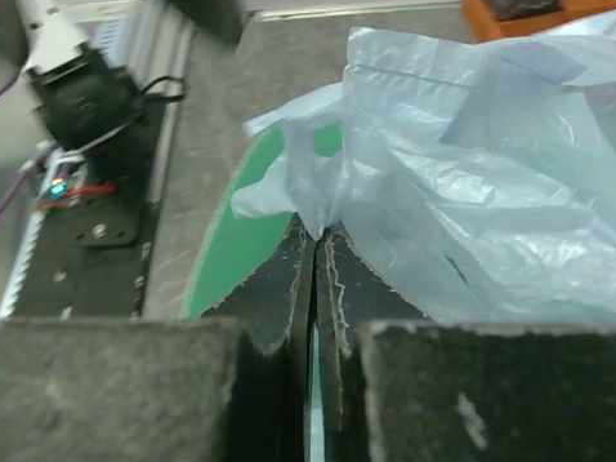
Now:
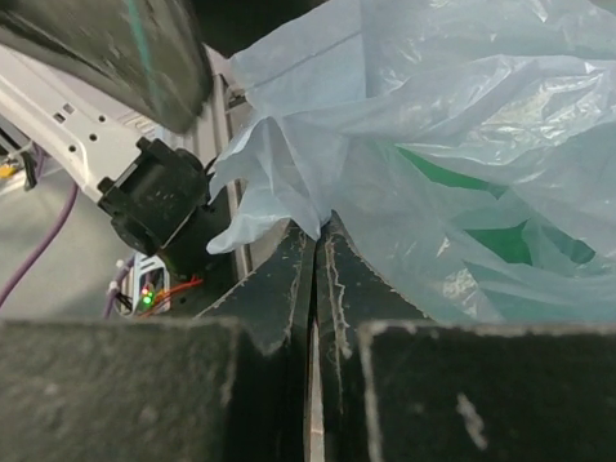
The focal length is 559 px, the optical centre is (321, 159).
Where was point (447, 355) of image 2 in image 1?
on the gripper
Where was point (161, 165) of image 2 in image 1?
[97, 76]
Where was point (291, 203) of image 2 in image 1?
moved
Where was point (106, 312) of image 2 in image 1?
[12, 192]
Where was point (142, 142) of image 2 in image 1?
[82, 47]
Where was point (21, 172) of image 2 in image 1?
out of view
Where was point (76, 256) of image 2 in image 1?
[2, 122]
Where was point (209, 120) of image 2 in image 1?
[172, 31]
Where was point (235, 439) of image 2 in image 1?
on the gripper
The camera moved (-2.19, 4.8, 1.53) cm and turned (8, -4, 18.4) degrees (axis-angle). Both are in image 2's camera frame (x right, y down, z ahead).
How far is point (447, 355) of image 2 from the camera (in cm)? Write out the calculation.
Same point in image 1: it moves with the camera, so can't triangulate
Estimated depth ≈ 3.2 cm
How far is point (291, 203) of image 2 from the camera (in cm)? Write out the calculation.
Same point in image 1: it moved, so can't triangulate
Estimated depth ≈ 13.3 cm
